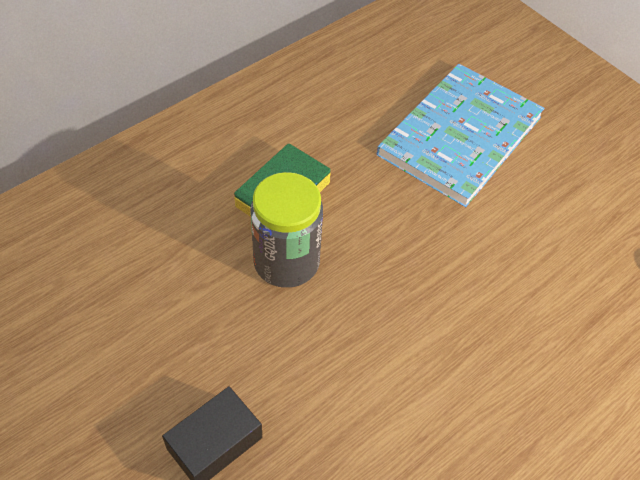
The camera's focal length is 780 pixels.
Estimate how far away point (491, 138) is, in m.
1.003
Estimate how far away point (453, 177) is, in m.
0.963
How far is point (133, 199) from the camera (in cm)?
94.7
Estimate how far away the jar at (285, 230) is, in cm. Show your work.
Physical size ≈ 7.2 cm
Endpoints: (252, 230), (321, 230)
Size in the image = 321 - 252 = 69 px
Distance = focal length · physical size / size in the image = 780 · 7.2 / 69 = 81.4 cm
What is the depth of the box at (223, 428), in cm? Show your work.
Physical size ≈ 8.3 cm
Endpoints: (177, 463), (249, 409)
Size in the image = √((249 - 177)² + (463 - 409)²) = 90 px
Distance = focal length · physical size / size in the image = 780 · 8.3 / 90 = 71.9 cm
